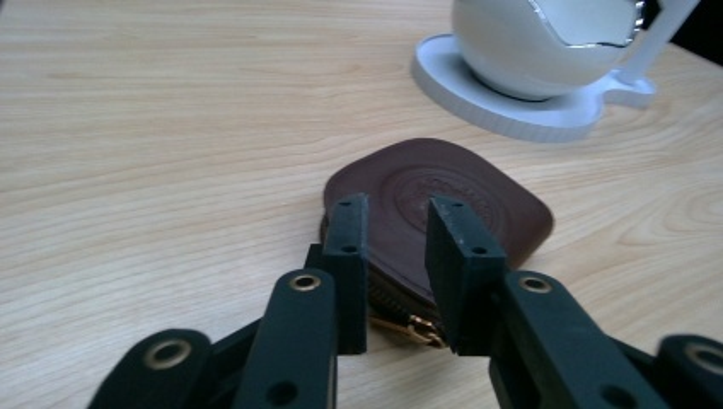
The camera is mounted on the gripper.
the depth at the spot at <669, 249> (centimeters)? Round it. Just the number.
22
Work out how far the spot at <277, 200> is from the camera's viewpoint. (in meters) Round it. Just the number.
0.19
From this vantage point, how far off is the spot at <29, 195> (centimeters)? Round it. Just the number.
17
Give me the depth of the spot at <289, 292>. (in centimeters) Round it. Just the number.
7
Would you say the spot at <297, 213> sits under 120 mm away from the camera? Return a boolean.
False
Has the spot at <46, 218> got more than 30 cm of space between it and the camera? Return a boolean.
False
